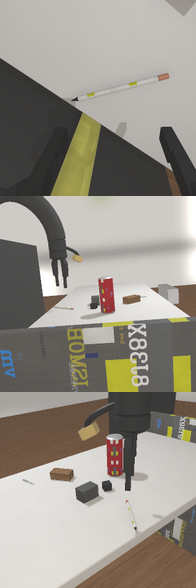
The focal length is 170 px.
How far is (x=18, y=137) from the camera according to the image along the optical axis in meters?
0.521

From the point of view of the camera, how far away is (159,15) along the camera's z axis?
17.2 centimetres

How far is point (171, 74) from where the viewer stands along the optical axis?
19.9 cm

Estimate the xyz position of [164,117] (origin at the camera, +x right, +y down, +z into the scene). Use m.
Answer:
(0.092, 0.027, 0.228)

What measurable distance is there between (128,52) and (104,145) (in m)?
0.585

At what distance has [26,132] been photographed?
0.549 meters

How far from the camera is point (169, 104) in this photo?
0.716 ft

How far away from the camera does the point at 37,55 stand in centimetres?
21.1

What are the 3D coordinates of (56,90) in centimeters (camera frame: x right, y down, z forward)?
(-5.3, -1.0, 23.0)

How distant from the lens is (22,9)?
0.189 meters

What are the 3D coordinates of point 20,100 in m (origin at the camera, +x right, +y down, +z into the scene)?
(-0.269, 0.009, 0.627)

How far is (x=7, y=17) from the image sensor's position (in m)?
0.195

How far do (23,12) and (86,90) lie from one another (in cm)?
11.1

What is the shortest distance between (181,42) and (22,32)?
0.180 m

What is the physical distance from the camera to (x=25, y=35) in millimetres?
201
